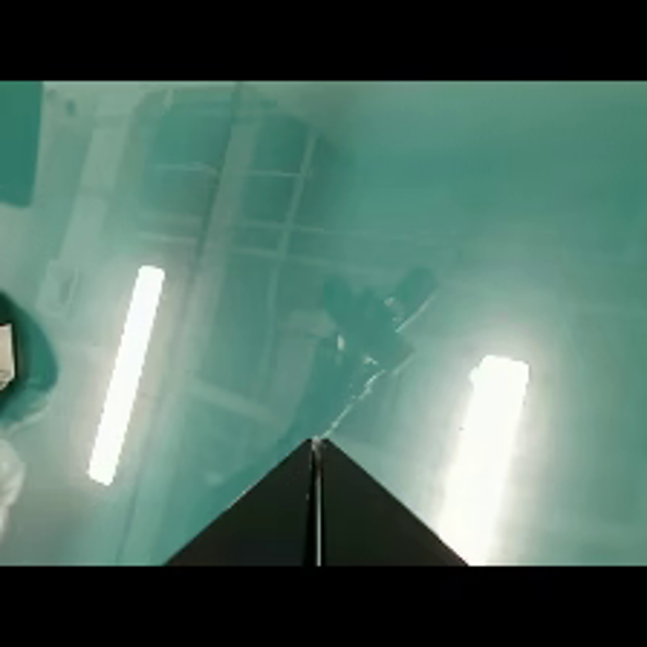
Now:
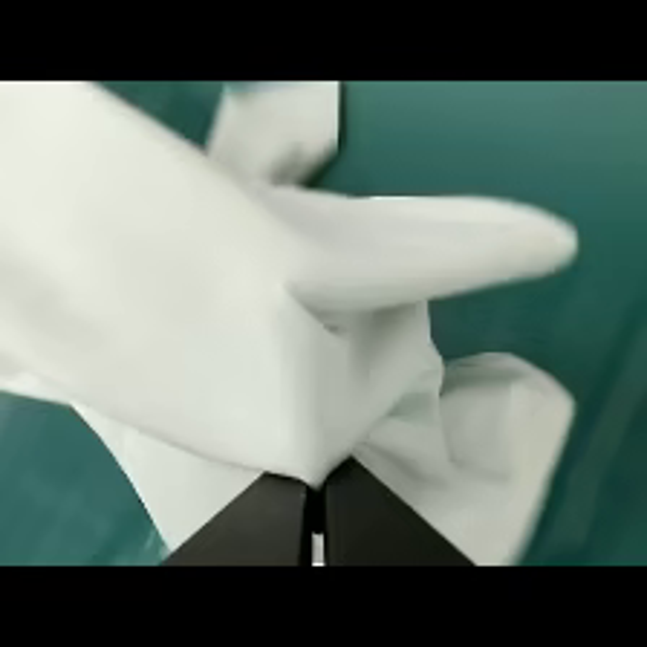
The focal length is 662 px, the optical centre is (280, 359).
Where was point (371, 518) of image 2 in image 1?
on the gripper
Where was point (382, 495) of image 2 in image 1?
on the gripper
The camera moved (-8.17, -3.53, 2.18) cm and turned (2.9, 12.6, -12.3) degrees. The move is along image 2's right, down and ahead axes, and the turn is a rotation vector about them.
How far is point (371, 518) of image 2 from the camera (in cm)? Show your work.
Same point in image 1: it moves with the camera, so can't triangulate
Depth by eye ~ 12.2 cm
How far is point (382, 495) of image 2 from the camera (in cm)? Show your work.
Same point in image 1: it moves with the camera, so can't triangulate
Depth by eye ~ 13.3 cm
